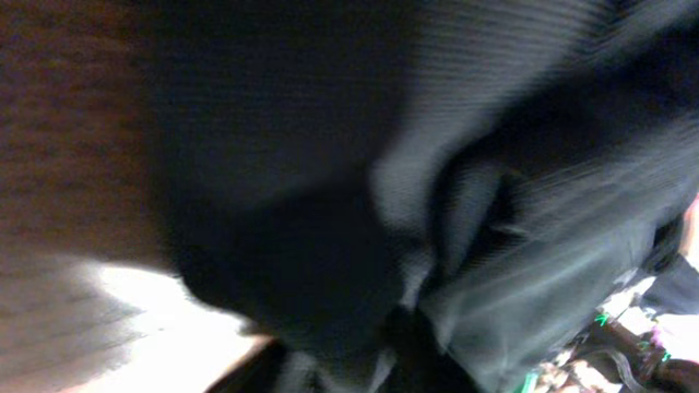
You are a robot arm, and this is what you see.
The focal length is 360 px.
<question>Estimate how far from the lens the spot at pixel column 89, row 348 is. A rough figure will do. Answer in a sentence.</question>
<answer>I'd estimate 63 mm.</answer>
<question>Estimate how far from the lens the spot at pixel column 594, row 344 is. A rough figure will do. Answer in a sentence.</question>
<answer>I'd estimate 432 mm.</answer>
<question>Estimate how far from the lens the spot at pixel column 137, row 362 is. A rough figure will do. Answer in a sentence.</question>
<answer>I'd estimate 71 mm.</answer>
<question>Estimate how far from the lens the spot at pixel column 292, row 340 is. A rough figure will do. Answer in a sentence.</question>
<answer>I'd estimate 74 mm.</answer>
